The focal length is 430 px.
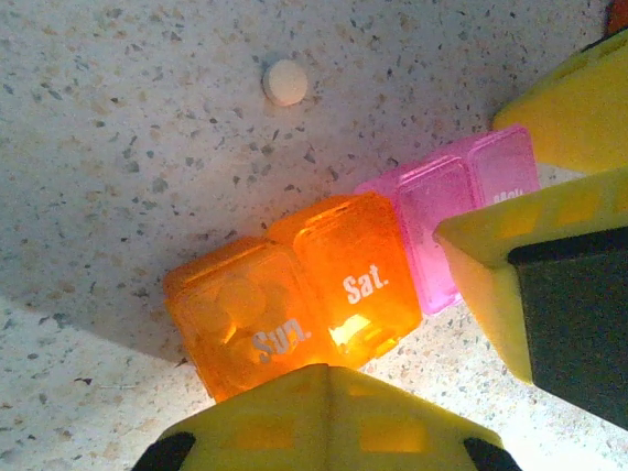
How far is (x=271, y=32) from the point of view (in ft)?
0.367

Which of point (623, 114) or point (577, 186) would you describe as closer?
point (577, 186)

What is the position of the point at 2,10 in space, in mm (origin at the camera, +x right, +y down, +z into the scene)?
(-62, -45, 85)

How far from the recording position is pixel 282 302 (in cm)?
9.3

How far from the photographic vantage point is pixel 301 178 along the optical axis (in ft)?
0.393

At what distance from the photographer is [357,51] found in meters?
0.125

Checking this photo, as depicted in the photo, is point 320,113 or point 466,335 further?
point 466,335

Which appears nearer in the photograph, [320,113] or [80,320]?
[80,320]

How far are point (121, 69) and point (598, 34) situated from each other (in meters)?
0.192

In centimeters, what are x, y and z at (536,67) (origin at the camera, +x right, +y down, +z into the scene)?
(8.6, -6.5, 16.3)

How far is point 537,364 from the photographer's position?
0.292 ft

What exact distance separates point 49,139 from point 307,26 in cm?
7.1

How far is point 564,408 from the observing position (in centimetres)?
19.2

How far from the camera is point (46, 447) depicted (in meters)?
0.096

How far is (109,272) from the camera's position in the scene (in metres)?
0.099

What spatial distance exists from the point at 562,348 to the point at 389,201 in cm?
4.9

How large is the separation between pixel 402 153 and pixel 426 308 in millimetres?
50

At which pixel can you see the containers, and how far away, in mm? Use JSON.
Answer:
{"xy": [333, 288], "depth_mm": 100}
